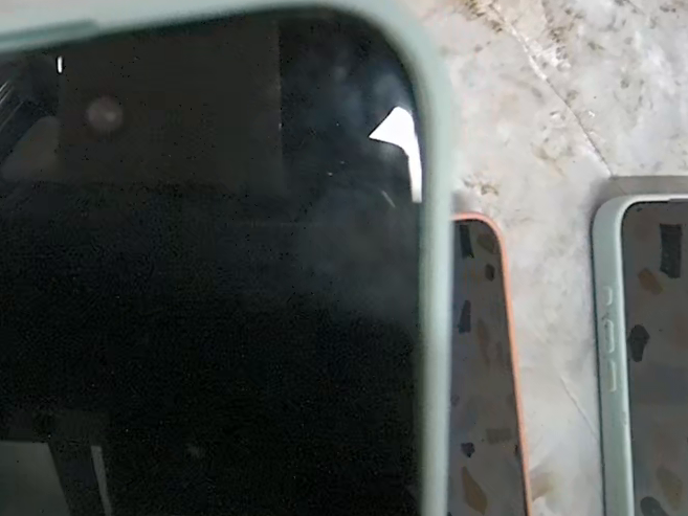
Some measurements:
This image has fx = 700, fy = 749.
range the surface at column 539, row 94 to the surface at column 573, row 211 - 4.5 centimeters
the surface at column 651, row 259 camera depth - 31.6 centimeters
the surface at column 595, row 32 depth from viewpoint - 31.9 centimeters
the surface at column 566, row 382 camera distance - 30.7 centimeters
